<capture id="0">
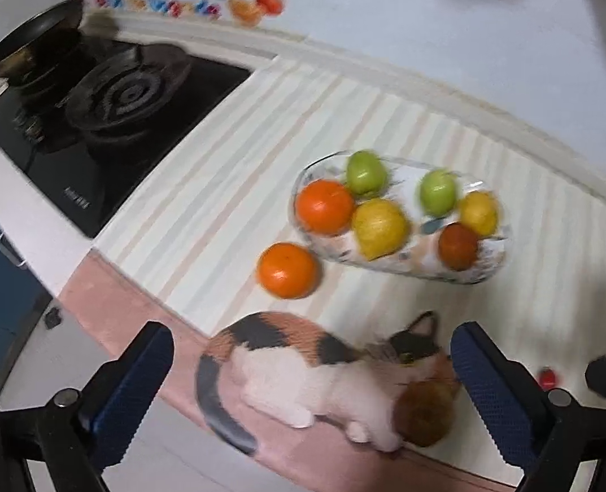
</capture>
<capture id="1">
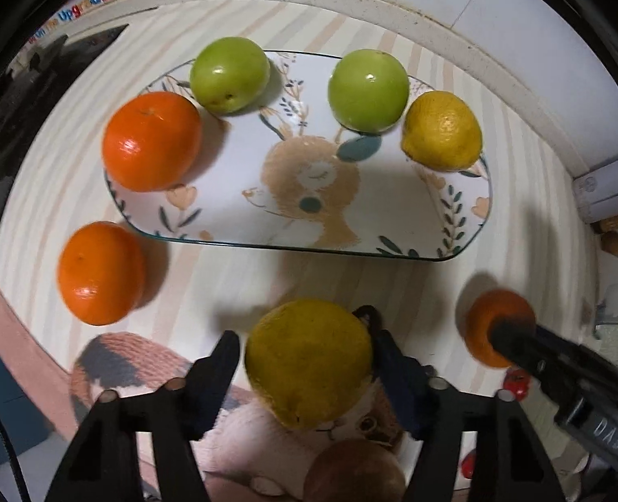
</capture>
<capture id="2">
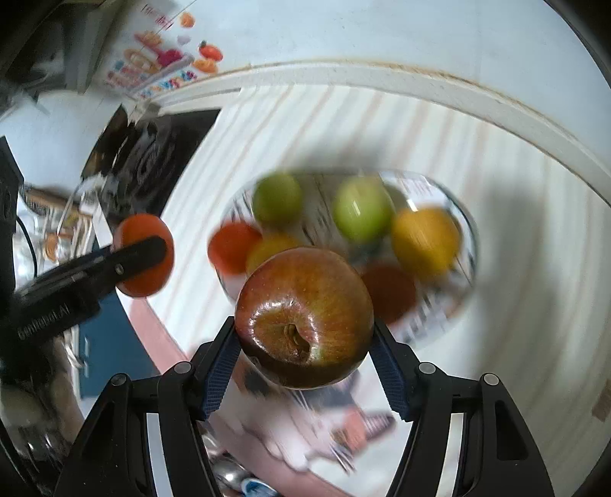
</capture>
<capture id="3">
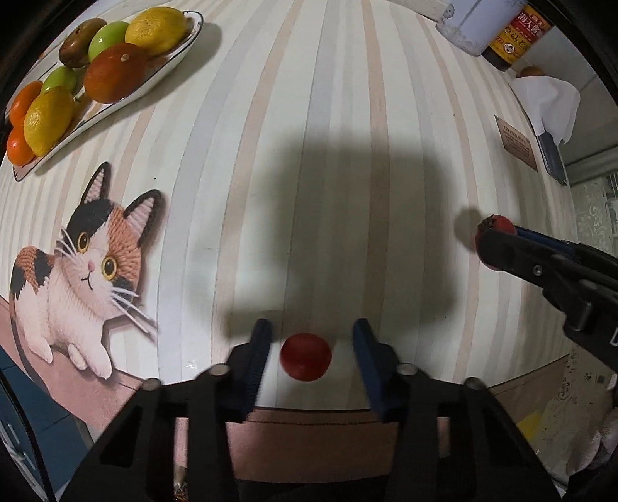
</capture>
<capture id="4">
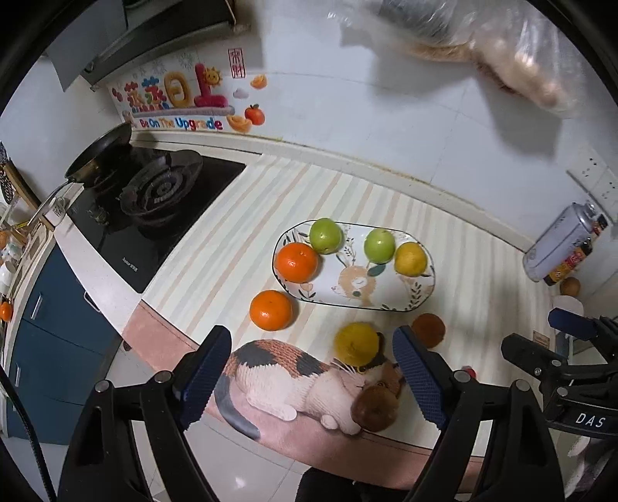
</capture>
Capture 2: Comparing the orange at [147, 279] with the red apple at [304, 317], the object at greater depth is the orange.
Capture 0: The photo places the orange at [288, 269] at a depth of 34.4 centimeters.
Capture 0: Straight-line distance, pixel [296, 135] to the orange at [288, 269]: 23.0 centimeters.
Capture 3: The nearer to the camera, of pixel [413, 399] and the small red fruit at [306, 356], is pixel [413, 399].
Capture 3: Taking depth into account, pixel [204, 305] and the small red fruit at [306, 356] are 6.4 centimeters apart.
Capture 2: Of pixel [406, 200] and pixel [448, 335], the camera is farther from pixel [406, 200].
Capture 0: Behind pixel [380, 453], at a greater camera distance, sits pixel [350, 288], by 8.1 centimeters.
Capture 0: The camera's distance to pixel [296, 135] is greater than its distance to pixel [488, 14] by 15.3 centimeters.
